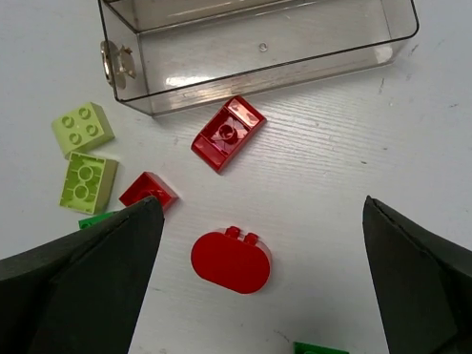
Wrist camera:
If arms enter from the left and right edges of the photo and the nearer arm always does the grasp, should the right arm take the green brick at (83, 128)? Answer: no
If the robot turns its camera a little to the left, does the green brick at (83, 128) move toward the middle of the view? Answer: yes
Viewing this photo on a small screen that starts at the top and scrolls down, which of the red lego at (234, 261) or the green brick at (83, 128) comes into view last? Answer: the red lego
